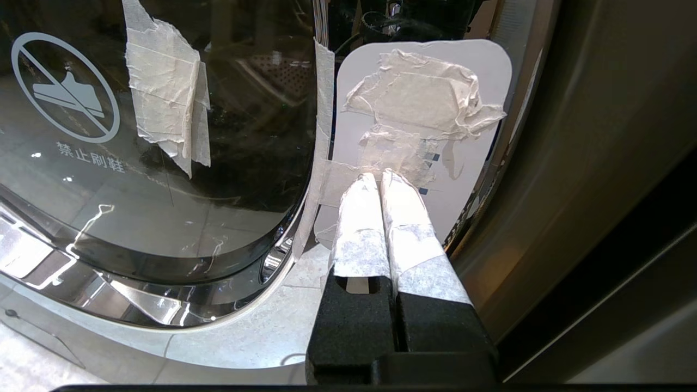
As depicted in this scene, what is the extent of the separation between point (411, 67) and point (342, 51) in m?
0.027

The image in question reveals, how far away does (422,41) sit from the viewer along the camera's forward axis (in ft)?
0.426

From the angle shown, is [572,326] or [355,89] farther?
[572,326]

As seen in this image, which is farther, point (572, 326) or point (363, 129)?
point (572, 326)

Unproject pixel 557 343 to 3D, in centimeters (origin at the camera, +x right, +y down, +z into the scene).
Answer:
(12.7, 9.2, 21.5)

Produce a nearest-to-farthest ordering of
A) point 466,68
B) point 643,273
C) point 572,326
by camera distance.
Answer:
point 466,68 → point 643,273 → point 572,326

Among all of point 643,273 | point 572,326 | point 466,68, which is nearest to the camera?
point 466,68

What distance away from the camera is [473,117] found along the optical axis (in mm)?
142

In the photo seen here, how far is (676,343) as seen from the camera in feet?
0.544

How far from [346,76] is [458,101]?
0.046 m

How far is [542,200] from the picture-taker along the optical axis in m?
0.164

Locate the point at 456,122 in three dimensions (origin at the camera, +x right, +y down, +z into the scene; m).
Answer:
(0.043, -0.030, 0.144)

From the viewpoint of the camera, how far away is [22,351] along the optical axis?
555 mm

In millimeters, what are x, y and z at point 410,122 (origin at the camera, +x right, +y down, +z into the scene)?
(25, -31, 148)

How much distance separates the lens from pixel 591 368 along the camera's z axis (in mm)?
203

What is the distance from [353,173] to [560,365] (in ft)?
0.604

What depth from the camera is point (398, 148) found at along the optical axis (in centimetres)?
15.4

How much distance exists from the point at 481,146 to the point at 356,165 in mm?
55

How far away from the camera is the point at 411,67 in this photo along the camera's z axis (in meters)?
0.136

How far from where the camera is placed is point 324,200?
0.575 ft

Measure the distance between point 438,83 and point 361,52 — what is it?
0.105ft
